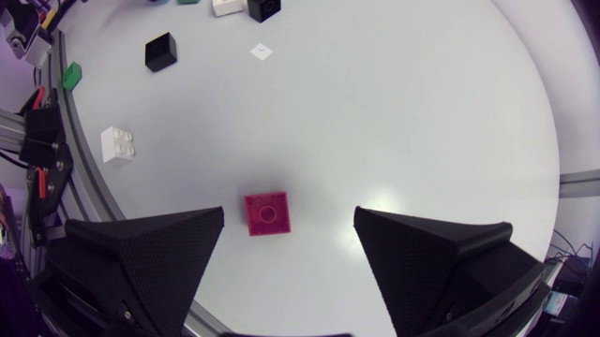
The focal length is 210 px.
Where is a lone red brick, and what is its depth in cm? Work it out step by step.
Location: (267, 212)
Edge pixels: (246, 216), (287, 212)
Size in the image = √((287 − 246)² + (216 − 212)²) = 41 px
Real size ≈ 3.2 cm
Distance from the camera = focal length × real size ÷ size in the image = 210 × 3.2 ÷ 41 = 16.4 cm
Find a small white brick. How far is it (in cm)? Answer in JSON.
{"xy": [118, 146], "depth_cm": 15.2}
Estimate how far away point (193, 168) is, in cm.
17.9
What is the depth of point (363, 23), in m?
0.20
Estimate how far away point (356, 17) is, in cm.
20.4
